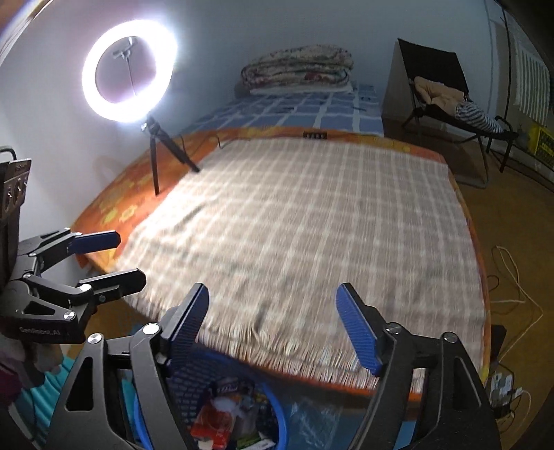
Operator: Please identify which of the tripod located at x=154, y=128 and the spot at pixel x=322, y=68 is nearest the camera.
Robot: The tripod located at x=154, y=128
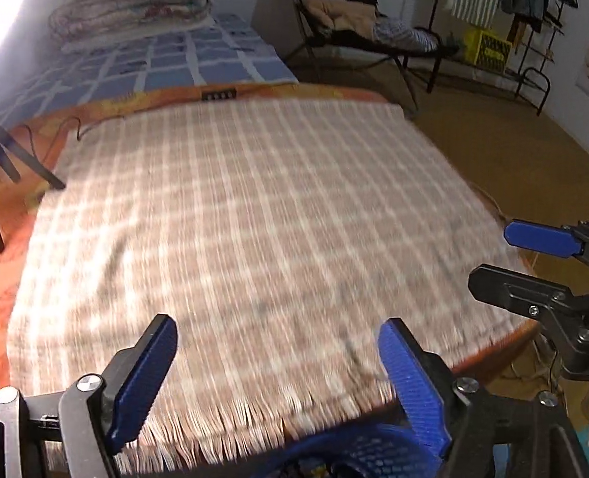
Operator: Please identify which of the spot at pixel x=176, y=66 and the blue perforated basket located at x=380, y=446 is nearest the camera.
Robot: The blue perforated basket located at x=380, y=446
